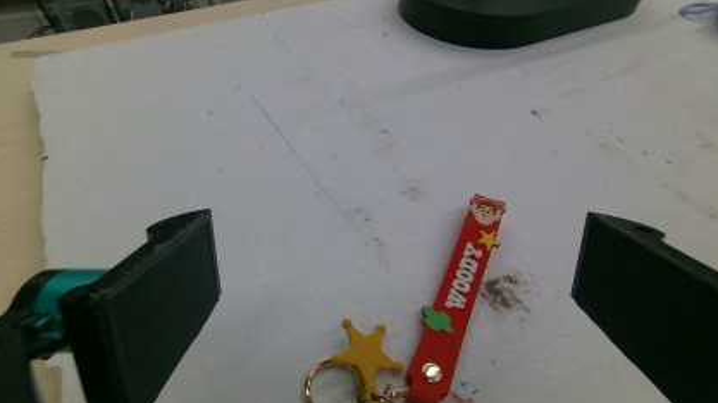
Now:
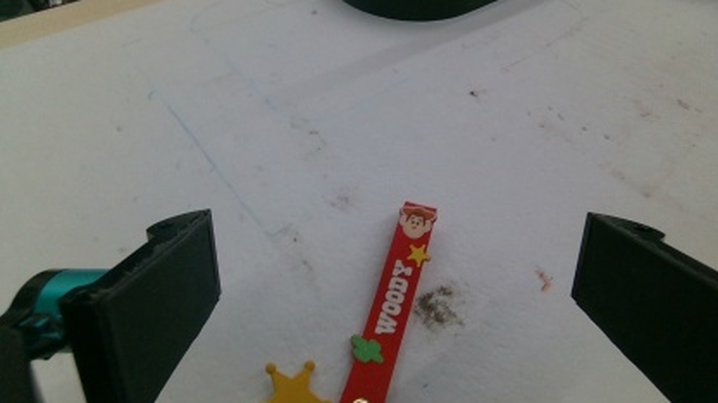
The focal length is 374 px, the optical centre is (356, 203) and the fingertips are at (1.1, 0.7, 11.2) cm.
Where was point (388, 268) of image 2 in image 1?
[459, 249]
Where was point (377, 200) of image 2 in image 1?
[445, 194]
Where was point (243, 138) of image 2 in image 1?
[320, 130]
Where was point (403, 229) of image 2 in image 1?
[474, 216]
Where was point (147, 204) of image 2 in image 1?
[232, 175]
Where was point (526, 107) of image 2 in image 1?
[586, 129]
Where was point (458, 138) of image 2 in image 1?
[522, 149]
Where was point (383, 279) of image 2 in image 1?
[453, 260]
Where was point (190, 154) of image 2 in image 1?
[272, 138]
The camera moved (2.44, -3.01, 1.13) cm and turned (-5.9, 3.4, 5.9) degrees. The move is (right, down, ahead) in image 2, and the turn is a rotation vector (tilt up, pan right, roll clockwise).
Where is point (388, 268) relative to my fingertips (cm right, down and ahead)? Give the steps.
In image 1: (459, 249)
Lens distortion: small
Without the rotation = (459, 249) rotated by (5.9, -3.4, -5.9) degrees = (437, 200)
Disparity in y = 200 - 268 = -68 px
Pixels from centre = 200 - 203 = -3 px
Depth = (focal length * move down - pixels from centre * move ahead) / disparity = (374 * (-3.01) - (-3) * 1.13) / (-68) = (-1125.74 - (-3.39)) / (-68) = -1122.35 / (-68) = 16.5 cm
Right of the camera = (x - centre x) * depth / focal length = (388 - 356) * 16.5 / 374 = 1.4 cm
Down from the camera = (y - centre y) * depth / focal length = (268 - 203) * 16.5 / 374 = 2.9 cm
From the fingertips = (right, down, depth) - fingertips = (1.4, 2.9, 16.5) - (1.1, 0.7, 11.2) = (0.3, 2.2, 5.3) cm
Would the fingertips close on that exact spot? no
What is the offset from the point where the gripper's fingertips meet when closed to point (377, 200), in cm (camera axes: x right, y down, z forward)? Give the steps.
In image 1: (445, 194)
Lens distortion: small
Without the rotation = (445, 194) rotated by (5.9, -3.4, -5.9) degrees = (419, 148)
Disparity in y = 148 - 200 = -52 px
Pixels from centre = 148 - 203 = -55 px
Depth = (focal length * move down - pixels from centre * move ahead) / disparity = (374 * (-3.01) - (-55) * 1.13) / (-52) = (-1125.74 - (-62.15)) / (-52) = -1063.59 / (-52) = 20.5 cm
Right of the camera = (x - centre x) * depth / focal length = (377 - 356) * 20.5 / 374 = 1.2 cm
Down from the camera = (y - centre y) * depth / focal length = (200 - 203) * 20.5 / 374 = -0.2 cm
From the fingertips = (right, down, depth) - fingertips = (1.2, -0.2, 20.5) - (1.1, 0.7, 11.2) = (0.1, -0.9, 9.3) cm
Would the fingertips close on that exact spot? no
